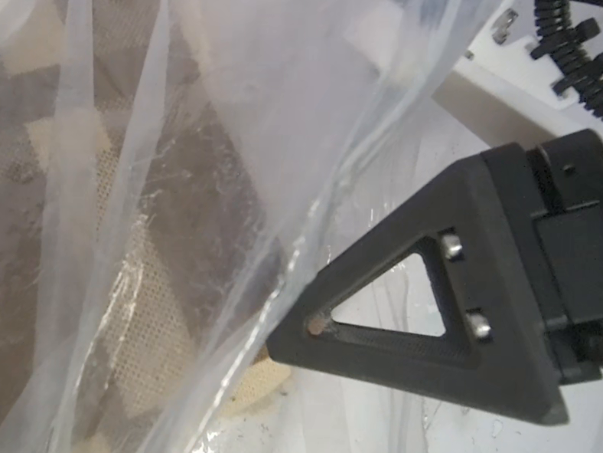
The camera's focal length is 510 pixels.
Seen from the camera, the point at (540, 381) lies at a depth of 6.4 inches.
The estimated depth of the point at (600, 434) from the camera is 15.6 inches.
Between the point at (296, 415) and the point at (501, 203), the one lying at greater depth is the point at (296, 415).
The estimated depth of the point at (294, 407) from the camera is 11.8 inches.
The point at (457, 382) lies at roughly 6.8 inches from the camera.
In camera coordinates, the point at (259, 434) has a depth of 11.2 inches.
